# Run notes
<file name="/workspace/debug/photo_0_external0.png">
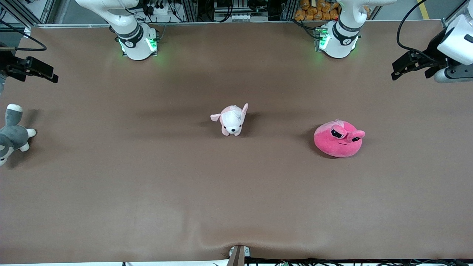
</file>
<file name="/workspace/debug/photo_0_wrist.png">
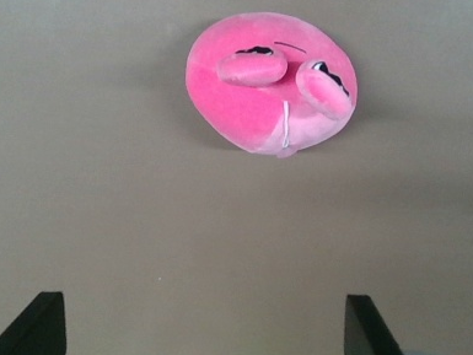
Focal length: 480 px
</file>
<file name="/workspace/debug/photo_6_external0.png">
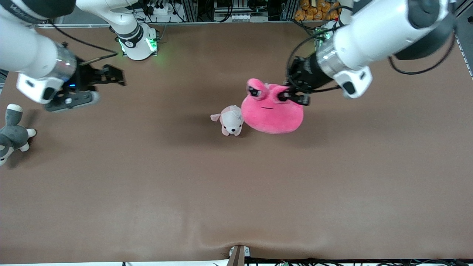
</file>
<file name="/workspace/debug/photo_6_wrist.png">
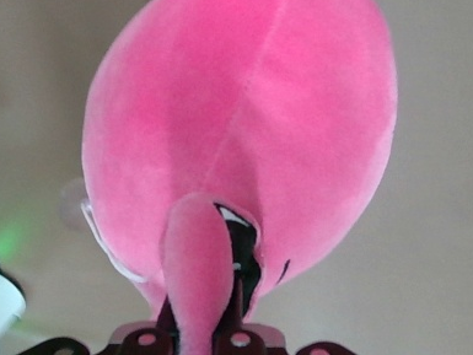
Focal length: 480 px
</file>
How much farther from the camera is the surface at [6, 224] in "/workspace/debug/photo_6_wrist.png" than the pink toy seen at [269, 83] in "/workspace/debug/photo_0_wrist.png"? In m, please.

0.402

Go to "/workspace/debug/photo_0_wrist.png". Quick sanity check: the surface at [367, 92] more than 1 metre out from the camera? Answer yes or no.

No.

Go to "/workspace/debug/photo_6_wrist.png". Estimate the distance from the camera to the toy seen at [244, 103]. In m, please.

0.171

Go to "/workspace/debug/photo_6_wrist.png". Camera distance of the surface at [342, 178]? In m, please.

0.182

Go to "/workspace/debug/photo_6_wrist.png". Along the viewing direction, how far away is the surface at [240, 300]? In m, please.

0.146

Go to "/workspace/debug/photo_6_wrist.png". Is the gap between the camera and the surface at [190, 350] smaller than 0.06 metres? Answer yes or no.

No.

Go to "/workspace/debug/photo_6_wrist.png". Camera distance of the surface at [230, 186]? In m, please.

0.166

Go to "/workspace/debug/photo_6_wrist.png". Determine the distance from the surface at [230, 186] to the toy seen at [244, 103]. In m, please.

0.031

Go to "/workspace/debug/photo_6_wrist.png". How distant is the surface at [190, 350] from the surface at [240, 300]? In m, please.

0.024

